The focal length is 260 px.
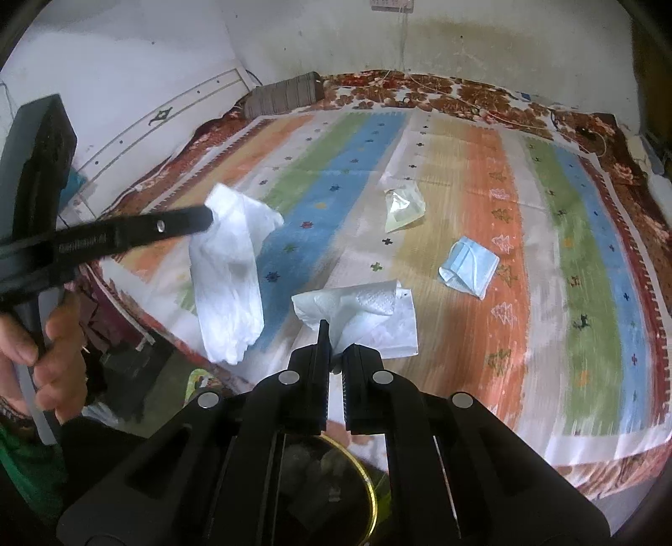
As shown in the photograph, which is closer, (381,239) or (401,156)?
(381,239)

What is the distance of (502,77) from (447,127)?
0.520m

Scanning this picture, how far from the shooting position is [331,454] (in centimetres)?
26.9

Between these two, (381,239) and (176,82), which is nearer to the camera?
(381,239)

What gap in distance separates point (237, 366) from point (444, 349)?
26.5cm

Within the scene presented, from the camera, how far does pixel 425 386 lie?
0.814ft

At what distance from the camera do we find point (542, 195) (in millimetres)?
402

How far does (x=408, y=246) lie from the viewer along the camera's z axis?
1.255 ft

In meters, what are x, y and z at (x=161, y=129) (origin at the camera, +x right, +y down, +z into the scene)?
(-0.815, -0.648, 0.901)

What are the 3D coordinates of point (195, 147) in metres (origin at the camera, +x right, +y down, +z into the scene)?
(-0.579, -0.502, 0.899)

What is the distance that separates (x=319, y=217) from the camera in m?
0.460

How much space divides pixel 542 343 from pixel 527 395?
0.245ft

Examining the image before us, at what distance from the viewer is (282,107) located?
0.984 m

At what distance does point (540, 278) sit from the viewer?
11.72 inches

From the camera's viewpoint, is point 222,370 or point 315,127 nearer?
point 222,370

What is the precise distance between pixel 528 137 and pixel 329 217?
71.6 centimetres

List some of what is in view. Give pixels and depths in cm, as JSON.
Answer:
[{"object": "blue mask", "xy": [470, 272], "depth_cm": 29.6}, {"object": "grey striped pillow", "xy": [283, 96], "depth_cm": 98.7}]

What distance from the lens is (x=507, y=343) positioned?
0.254 metres
